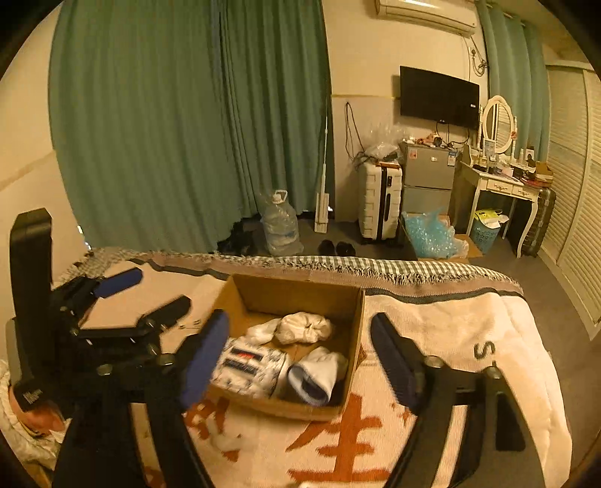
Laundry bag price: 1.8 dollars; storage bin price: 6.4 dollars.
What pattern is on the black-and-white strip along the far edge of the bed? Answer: Checkered
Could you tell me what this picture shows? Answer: A bedroom with an open cardboard box of bundled cloth items on a bed, black robotic grippers in front, and green curtains, a TV and a vanity table behind.
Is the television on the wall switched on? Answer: No, its screen is dark.
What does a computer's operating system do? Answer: It manages the computer's hardware and lets other programs run on it.
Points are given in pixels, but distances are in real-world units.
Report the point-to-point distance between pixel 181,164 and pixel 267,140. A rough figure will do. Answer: 0.9 m
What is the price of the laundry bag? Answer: The laundry bag costs 1.8 dollars.
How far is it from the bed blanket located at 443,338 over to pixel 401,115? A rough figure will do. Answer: 1.8 m
